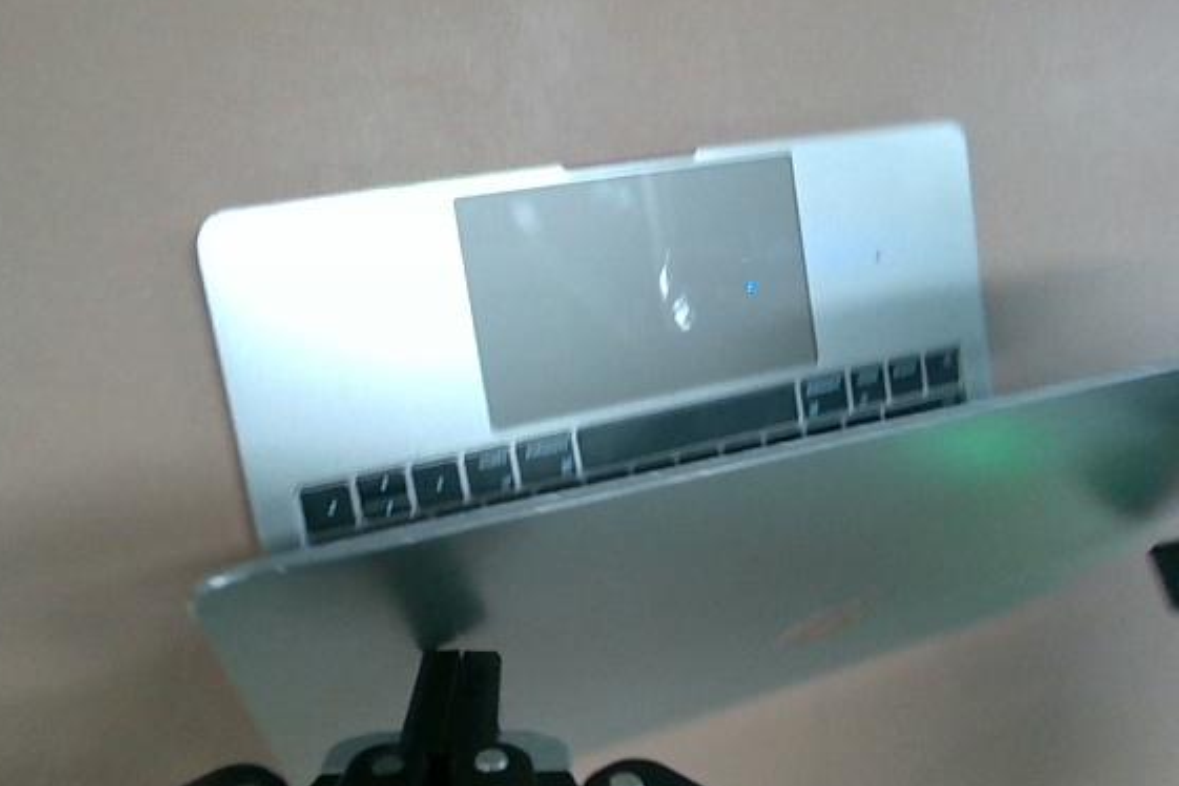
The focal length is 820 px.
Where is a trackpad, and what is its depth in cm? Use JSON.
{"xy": [637, 276], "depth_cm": 30.2}
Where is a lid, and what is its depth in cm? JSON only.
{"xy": [717, 602], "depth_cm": 21.3}
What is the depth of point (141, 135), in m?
0.258
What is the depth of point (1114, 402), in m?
0.212
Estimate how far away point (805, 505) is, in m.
0.191
